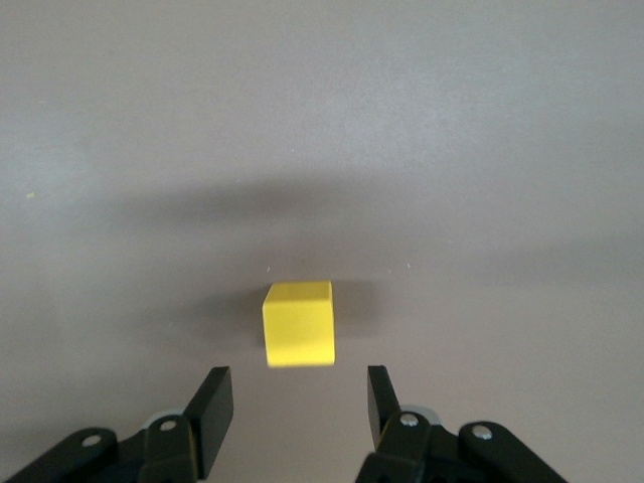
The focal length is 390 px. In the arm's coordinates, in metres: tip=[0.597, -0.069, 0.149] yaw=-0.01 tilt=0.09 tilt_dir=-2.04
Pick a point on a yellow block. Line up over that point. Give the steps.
Yellow block: pixel (298, 307)
Where the gripper would land: (314, 290)
Gap right in the image ≈ -0.011 m
Gap up in the image ≈ -0.007 m
Image right, in the arm's axes = (cos(yaw), sin(yaw)) = (cos(-0.01), sin(-0.01)) = (1.000, -0.010)
Image up, in the arm's axes = (-sin(yaw), cos(yaw)) = (0.010, 1.000)
Move = gap right · image right + gap up · image up = -0.011 · (1.000, -0.010) + (-0.007) · (0.010, 1.000) = (-0.011, -0.007) m
Target = tip + move = (0.597, -0.069) + (-0.011, -0.007) = (0.586, -0.076) m
Distance to move = √((-0.011)² + (-0.007)²) = 0.013 m
Lined up before moving (within 0.02 m)? 0.013 < 0.02, so yes
